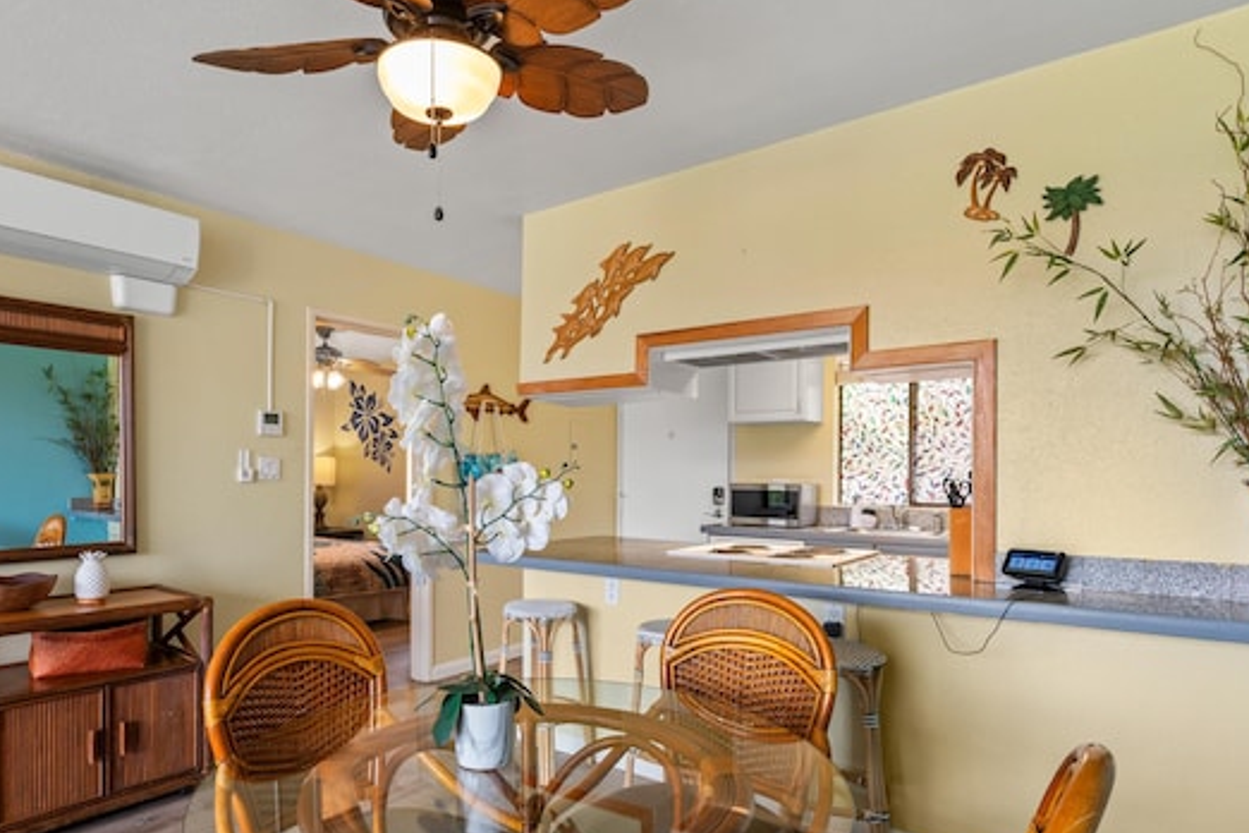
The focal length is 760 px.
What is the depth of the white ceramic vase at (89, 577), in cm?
285.9
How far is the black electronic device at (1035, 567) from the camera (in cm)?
224.2
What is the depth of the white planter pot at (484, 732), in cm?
145.2
